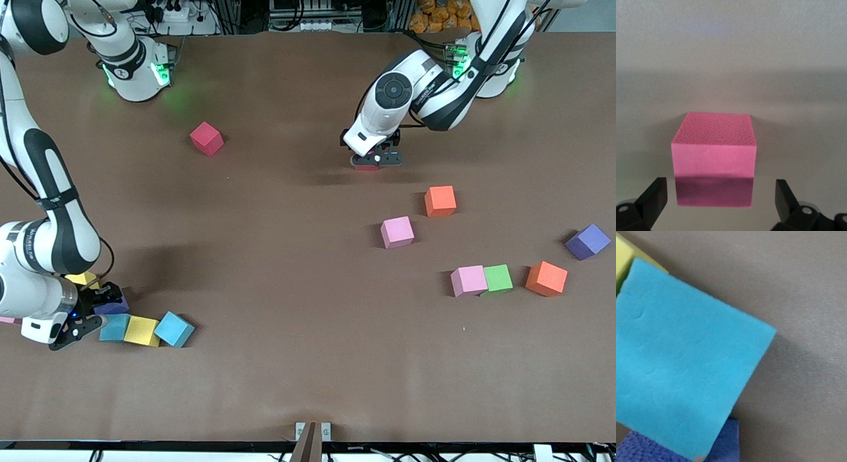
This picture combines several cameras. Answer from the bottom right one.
Determine whether the light blue block near column 672, row 385 is positioned at a distance of less than 260 mm from the camera. Answer in JSON. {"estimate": true}
Looking at this photo, is point column 730, row 270 farther from the camera than point column 617, row 456? Answer in JSON. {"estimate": true}
I need to know which of point column 632, row 297 and point column 817, row 410 is farther from the camera. Answer in JSON. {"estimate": "point column 817, row 410"}
I'd like to know the distance between the light blue block near column 672, row 385 and point column 632, row 297. Report lengths in mm. Answer in JSON. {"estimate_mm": 36}
